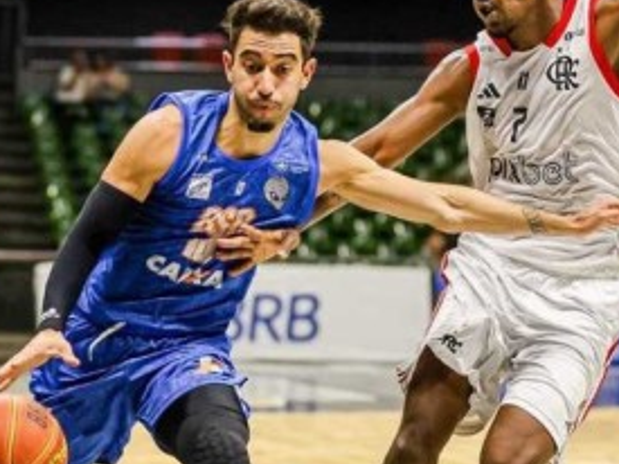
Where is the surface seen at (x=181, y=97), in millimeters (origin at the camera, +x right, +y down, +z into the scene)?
(-363, -379, 6885)

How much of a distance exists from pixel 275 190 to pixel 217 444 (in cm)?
77

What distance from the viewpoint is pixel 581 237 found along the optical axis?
288 inches

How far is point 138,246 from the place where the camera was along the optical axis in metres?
6.83

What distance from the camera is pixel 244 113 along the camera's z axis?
265 inches

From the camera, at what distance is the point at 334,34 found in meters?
39.1

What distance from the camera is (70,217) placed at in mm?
30302

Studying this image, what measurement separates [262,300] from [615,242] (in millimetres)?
17729

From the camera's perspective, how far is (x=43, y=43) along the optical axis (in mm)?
32855

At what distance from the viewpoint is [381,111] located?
3240 centimetres

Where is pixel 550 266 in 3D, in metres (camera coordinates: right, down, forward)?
(0.73, 0.11, 7.36)

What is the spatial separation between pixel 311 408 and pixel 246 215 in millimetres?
12193

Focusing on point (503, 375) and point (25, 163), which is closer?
point (503, 375)

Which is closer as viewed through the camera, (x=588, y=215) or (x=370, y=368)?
(x=588, y=215)

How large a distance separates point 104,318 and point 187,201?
1.47ft

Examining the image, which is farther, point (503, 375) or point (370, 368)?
point (370, 368)

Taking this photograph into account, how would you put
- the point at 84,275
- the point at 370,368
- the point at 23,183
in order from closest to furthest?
the point at 84,275 < the point at 370,368 < the point at 23,183

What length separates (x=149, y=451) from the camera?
1528 cm

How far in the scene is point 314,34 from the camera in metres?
6.80

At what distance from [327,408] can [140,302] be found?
1212 cm

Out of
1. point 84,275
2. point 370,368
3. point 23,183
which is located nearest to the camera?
point 84,275

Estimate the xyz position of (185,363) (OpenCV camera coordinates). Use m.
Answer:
(-0.35, 0.37, 6.82)

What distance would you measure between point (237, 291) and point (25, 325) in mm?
20221
